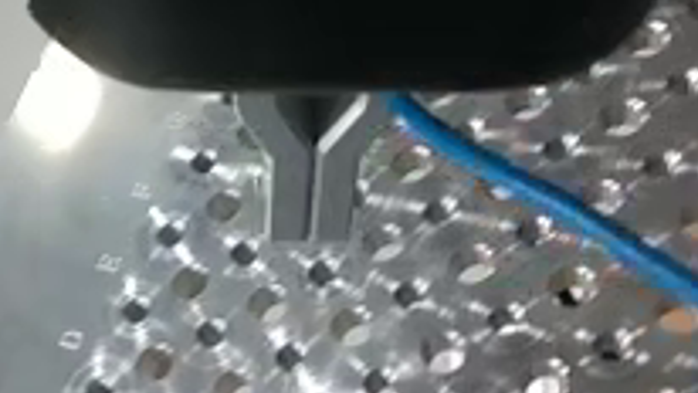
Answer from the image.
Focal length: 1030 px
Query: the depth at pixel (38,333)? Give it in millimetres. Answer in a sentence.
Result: Seen from the camera, pixel (38,333) lies at a depth of 236 mm.
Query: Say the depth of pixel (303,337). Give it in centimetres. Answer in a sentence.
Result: Along the camera's viewing axis, pixel (303,337) is 22.1 cm out.
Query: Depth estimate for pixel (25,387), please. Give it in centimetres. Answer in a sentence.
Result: In this image, the depth of pixel (25,387) is roughly 23.0 cm.
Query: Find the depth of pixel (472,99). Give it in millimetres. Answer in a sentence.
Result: The estimated depth of pixel (472,99) from the camera is 238 mm.
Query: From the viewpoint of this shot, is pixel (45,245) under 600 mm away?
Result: yes
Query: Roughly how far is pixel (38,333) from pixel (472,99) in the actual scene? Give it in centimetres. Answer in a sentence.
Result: The segment joining pixel (38,333) and pixel (472,99) has a length of 11.4 cm.
